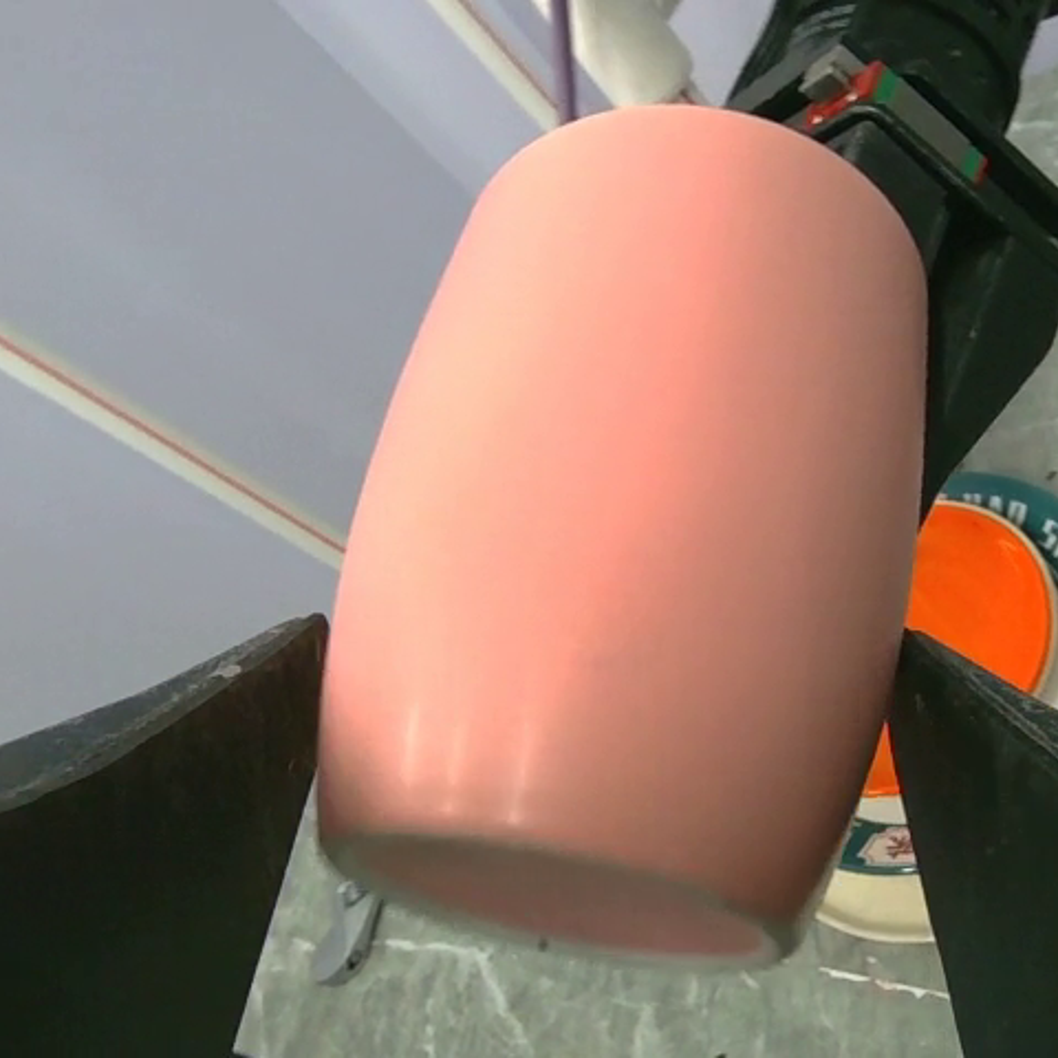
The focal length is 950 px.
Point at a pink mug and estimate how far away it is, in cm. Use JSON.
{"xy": [631, 560], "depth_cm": 10.3}
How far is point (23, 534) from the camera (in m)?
0.633
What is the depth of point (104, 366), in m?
0.683
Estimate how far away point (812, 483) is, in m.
0.111
